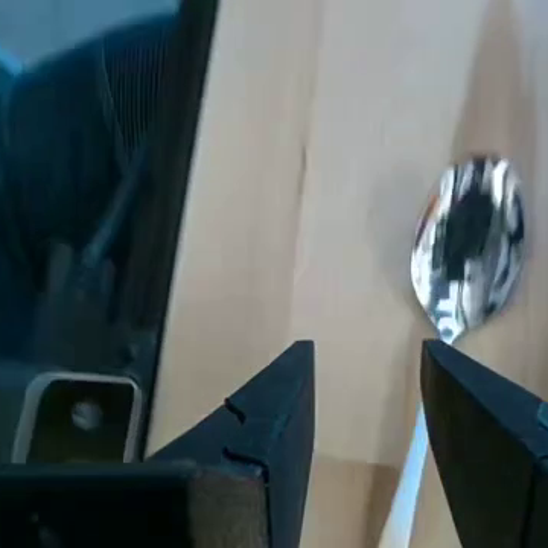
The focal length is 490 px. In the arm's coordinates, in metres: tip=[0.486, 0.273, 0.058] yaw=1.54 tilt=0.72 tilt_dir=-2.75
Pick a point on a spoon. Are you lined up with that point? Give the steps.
Spoon: at (468, 248)
Where the gripper would land if it went straight down: (419, 379)
Gap right in the image: about 0.020 m
Gap up in the image: about 0.044 m
Image right, in the arm's axes = (cos(yaw), sin(yaw)) = (cos(1.54), sin(1.54)) = (0.031, 1.000)
Image up, in the arm's axes = (-sin(yaw), cos(yaw)) = (-1.000, 0.031)
Move = gap right * image right + gap up * image up = 0.020 * (0.031, 1.000) + 0.044 * (-1.000, 0.031) = (-0.043, 0.021) m
New position = tip + move = (0.486, 0.273) + (-0.043, 0.021) = (0.443, 0.294) m
Length of the move = sqrt((-0.043)^2 + 0.021^2) = 0.048 m
Lined up (within 0.02 m)? 0.048 >= 0.02, so no
